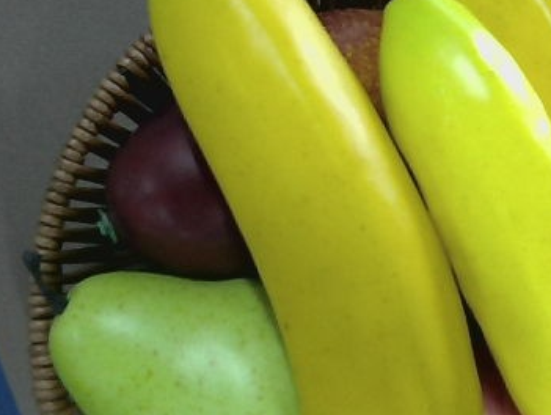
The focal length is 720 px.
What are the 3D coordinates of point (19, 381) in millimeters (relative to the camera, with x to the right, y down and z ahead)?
(-86, 58, 245)

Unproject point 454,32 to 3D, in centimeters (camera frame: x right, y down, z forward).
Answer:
(4.1, -4.0, 16.2)

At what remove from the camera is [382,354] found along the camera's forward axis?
0.155 meters

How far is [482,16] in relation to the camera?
185mm

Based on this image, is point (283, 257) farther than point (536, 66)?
No

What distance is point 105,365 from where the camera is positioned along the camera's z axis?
183mm

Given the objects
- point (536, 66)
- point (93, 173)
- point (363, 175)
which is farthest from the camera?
point (93, 173)

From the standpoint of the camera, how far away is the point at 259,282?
202mm

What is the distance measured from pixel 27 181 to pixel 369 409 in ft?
0.473

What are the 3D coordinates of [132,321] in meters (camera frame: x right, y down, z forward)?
(-0.036, 0.029, 0.185)

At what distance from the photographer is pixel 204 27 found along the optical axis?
15.5cm

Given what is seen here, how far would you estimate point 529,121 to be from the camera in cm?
16.1

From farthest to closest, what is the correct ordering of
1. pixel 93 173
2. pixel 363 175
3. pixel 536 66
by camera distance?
pixel 93 173, pixel 536 66, pixel 363 175

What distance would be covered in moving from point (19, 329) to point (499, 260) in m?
0.161

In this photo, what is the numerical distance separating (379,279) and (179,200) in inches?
2.50

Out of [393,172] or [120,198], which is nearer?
[393,172]

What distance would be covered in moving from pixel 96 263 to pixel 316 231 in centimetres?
8.9

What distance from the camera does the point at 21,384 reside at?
24.6cm

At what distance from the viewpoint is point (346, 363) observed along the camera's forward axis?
6.19 inches

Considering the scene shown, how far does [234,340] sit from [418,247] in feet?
0.183

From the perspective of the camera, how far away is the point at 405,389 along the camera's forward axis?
0.509 feet

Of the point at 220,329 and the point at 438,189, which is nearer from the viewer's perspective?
the point at 438,189

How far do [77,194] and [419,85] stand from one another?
104mm
